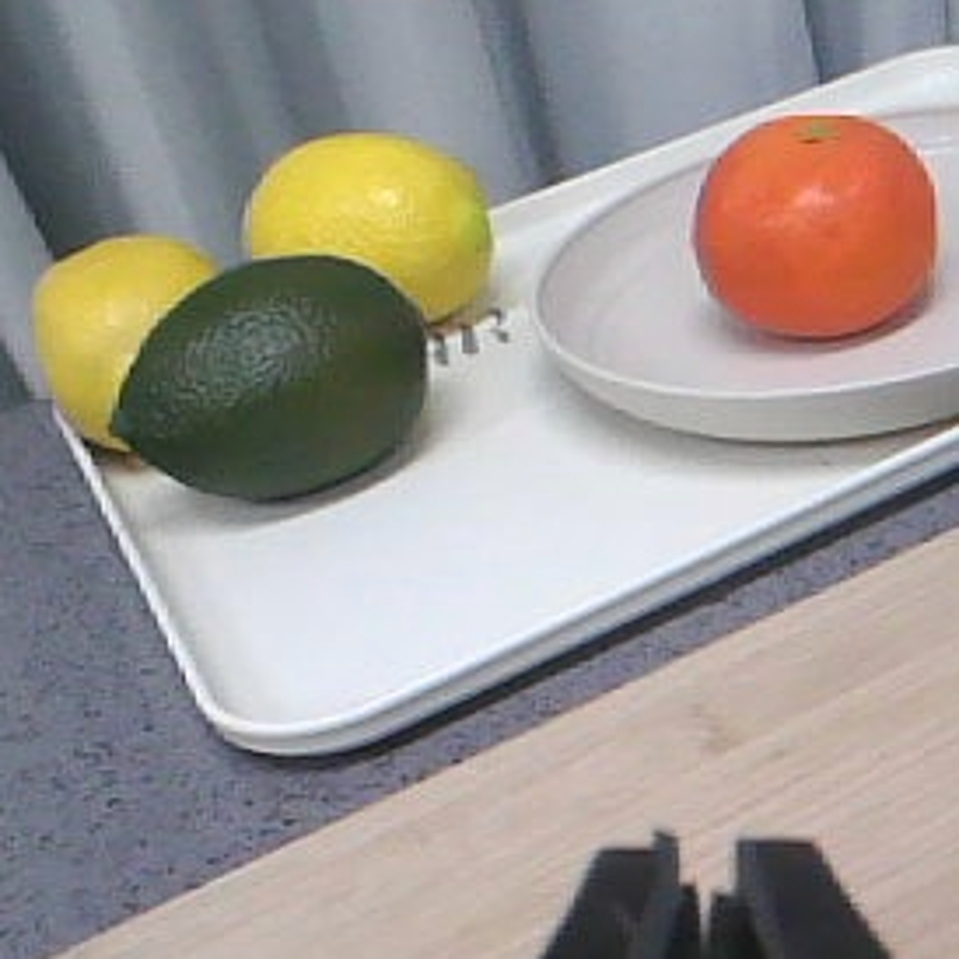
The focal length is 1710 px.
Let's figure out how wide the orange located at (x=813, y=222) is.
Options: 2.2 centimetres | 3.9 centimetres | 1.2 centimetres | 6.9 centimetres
6.9 centimetres
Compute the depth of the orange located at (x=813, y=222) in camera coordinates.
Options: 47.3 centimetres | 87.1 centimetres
47.3 centimetres
